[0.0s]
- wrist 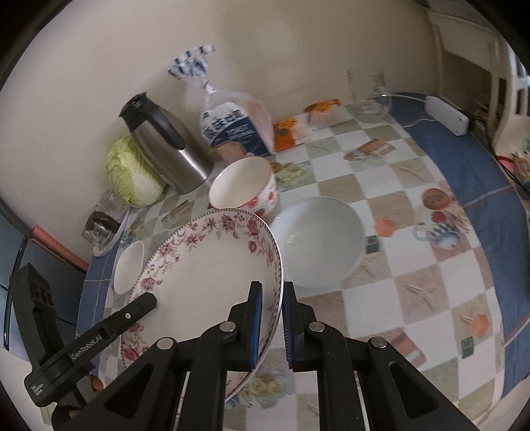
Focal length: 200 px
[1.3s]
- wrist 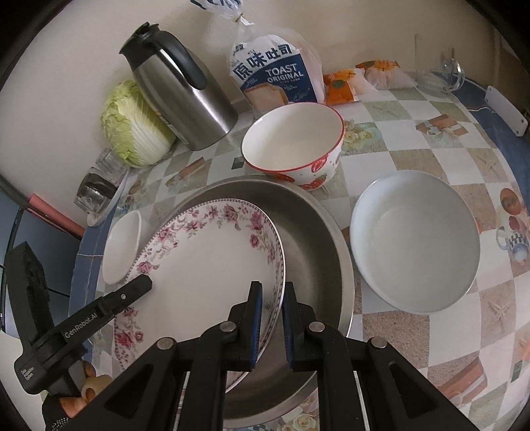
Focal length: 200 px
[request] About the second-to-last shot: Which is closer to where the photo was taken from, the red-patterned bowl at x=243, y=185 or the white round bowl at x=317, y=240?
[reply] The white round bowl.
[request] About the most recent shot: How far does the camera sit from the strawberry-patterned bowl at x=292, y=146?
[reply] 9.7 inches.
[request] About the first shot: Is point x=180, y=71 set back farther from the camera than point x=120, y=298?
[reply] No.
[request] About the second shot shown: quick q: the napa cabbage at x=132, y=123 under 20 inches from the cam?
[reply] Yes.
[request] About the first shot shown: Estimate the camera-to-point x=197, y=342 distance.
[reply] 2.6 inches.
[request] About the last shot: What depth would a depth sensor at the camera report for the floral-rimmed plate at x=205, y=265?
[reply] 7.3 inches.
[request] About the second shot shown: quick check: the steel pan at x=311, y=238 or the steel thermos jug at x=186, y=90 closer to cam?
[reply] The steel pan.
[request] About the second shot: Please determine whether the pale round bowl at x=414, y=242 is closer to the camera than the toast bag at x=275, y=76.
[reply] Yes.
